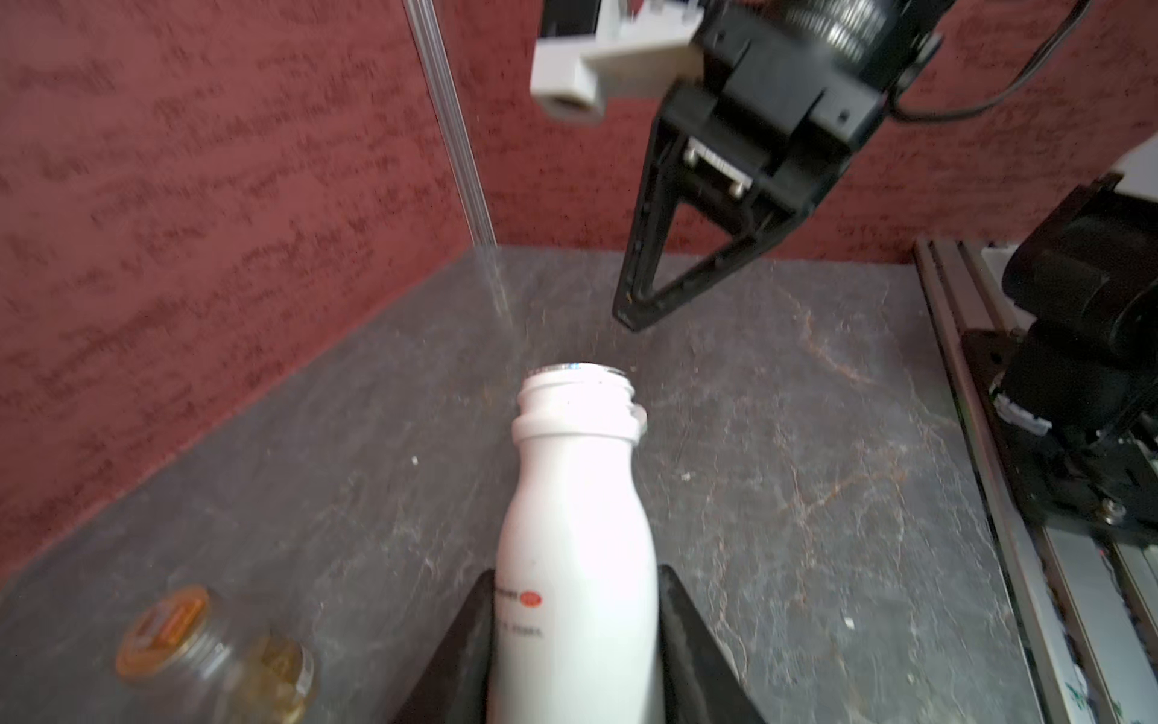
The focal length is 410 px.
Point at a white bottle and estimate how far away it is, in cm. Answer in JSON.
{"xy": [576, 586], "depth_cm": 7.1}
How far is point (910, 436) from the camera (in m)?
0.32
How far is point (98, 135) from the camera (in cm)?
38.2
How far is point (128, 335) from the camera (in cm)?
42.1
